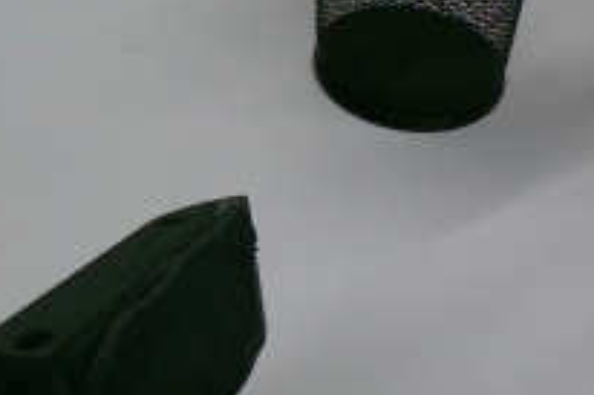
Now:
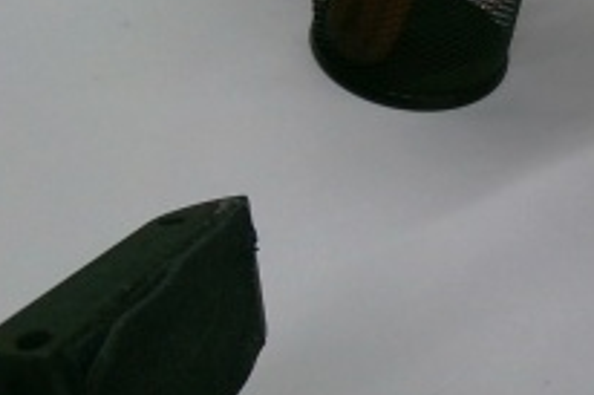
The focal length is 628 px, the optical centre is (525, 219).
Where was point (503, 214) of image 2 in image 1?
[502, 230]
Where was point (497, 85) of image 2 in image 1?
[495, 105]
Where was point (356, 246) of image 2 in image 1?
[357, 261]
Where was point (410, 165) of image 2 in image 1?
[411, 183]
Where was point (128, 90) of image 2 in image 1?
[133, 111]
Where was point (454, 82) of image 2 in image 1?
[453, 101]
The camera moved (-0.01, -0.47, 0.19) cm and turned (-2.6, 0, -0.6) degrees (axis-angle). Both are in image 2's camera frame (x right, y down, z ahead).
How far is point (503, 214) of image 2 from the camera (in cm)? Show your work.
Match in image 1: (502, 230)
Lens distortion: small
Without the rotation = (502, 230) rotated by (2.6, 0, 0.6) degrees = (502, 201)
Shift in y = 201 − 214 = -13 px
Pixels from centre = 201 − 219 = -18 px
Depth = (focal length × move down − pixels from centre × move ahead) ÷ shift = (628 × (-0.47) − (-18) × 0.19) ÷ (-13) = (-295.16 − (-3.42)) ÷ (-13) = -291.74 ÷ (-13) = 22.4 cm
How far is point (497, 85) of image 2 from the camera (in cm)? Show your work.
Match in image 1: (495, 105)
Lens distortion: small
Without the rotation = (495, 105) rotated by (2.6, 0, 0.6) degrees = (496, 75)
Shift in y = 75 − 85 = -10 px
Pixels from centre = 75 − 219 = -144 px
Depth = (focal length × move down − pixels from centre × move ahead) ÷ shift = (628 × (-0.47) − (-144) × 0.19) ÷ (-10) = (-295.16 − (-27.36)) ÷ (-10) = -267.8 ÷ (-10) = 26.8 cm
